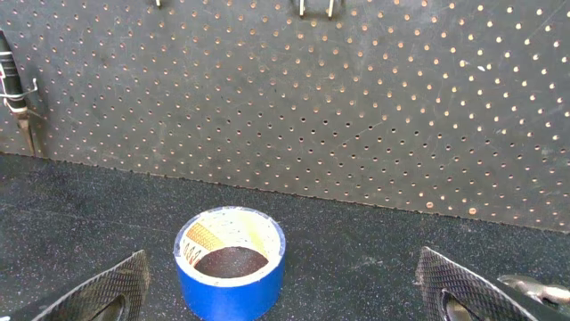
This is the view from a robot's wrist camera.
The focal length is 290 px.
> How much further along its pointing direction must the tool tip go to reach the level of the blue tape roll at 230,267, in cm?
12.6 cm
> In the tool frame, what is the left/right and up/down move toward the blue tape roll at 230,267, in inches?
left by 2.1 in and down by 5.8 in
